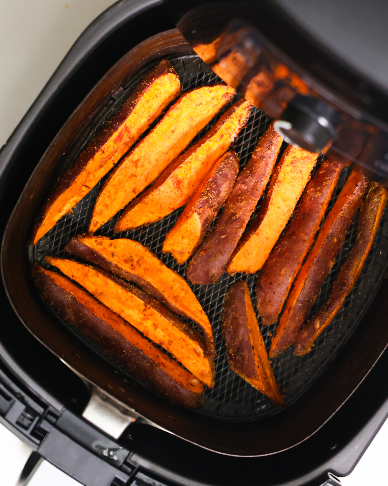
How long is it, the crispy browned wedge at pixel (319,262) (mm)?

roughly 117 millimeters

